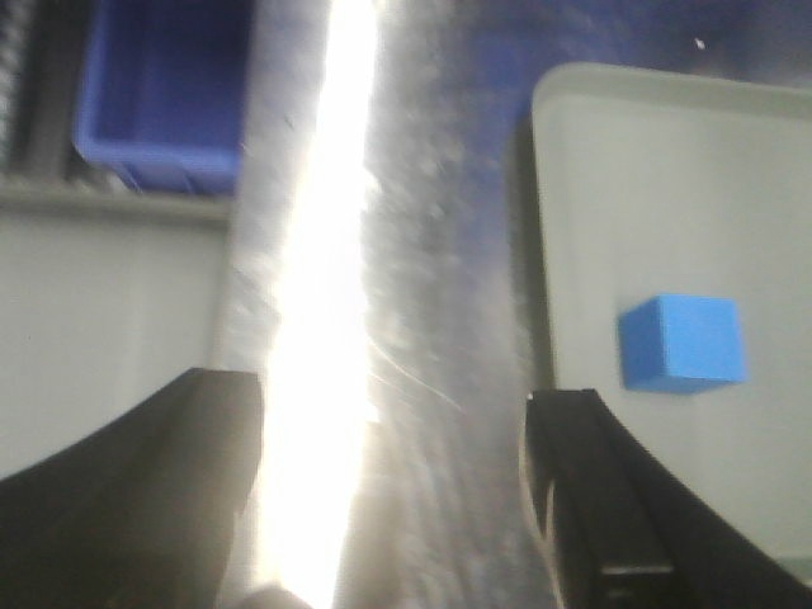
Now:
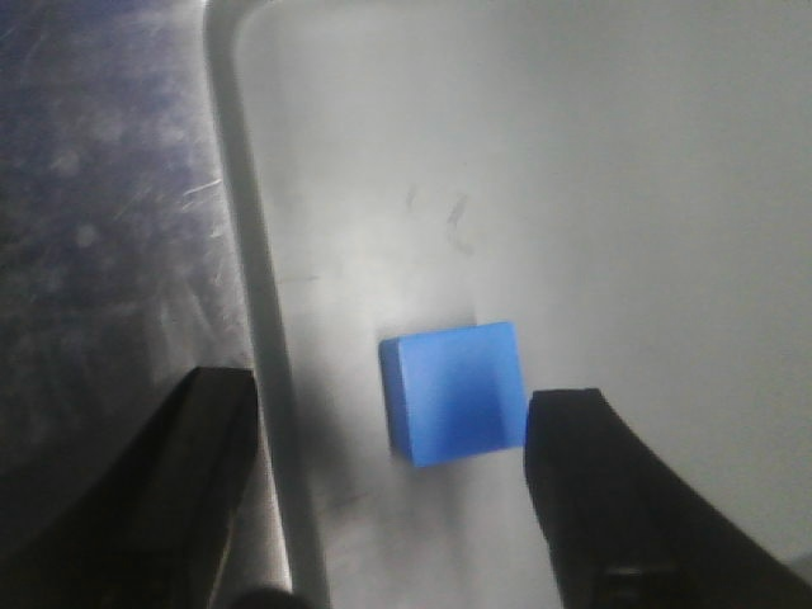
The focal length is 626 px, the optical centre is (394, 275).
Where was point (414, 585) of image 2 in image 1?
hidden
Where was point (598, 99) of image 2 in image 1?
[780, 205]
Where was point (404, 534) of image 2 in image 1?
hidden
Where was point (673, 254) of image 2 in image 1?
out of view
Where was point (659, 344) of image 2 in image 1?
out of view
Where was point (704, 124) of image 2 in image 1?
out of view
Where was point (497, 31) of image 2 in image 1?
[711, 150]
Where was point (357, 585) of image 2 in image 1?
hidden
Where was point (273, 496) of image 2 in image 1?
hidden
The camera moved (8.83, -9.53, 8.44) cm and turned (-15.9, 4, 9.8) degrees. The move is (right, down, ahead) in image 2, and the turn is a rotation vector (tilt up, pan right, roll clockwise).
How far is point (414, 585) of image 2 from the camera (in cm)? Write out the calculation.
In image 1: hidden, so can't triangulate
Depth ≈ 20.5 cm
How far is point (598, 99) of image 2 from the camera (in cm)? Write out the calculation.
In image 1: (780, 205)
Lens distortion: small
Without the rotation = (780, 205) rotated by (15.9, -4, -9.8) degrees = (719, -41)
Shift in y = -41 − 99 = -140 px
Pixels from centre = -41 − 275 = -316 px
Depth = (focal length × move down − pixels from centre × move ahead) / shift = (626 × (-9.53) − (-316) × 8.44) / (-140) = (-5965.78 − (-2667.04)) / (-140) = -3298.74 / (-140) = 23.6 cm
